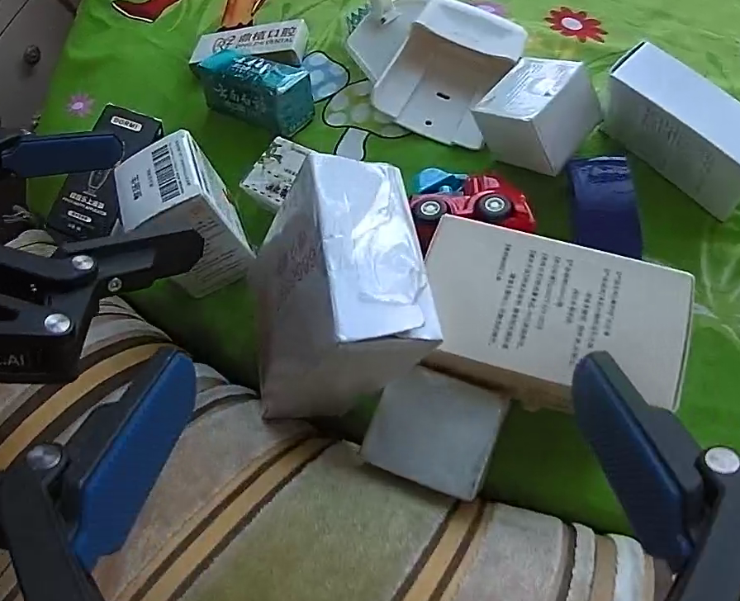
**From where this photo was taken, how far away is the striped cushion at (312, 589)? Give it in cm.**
It's 13.4 cm away.

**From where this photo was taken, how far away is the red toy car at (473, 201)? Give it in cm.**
It's 20.1 cm away.

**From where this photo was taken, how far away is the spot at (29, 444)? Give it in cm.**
It's 16.1 cm away.

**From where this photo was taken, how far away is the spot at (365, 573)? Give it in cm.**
It's 14.0 cm away.

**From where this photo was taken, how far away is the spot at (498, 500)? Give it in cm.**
It's 19.5 cm away.

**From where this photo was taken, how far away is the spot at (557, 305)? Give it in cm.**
It's 15.9 cm away.

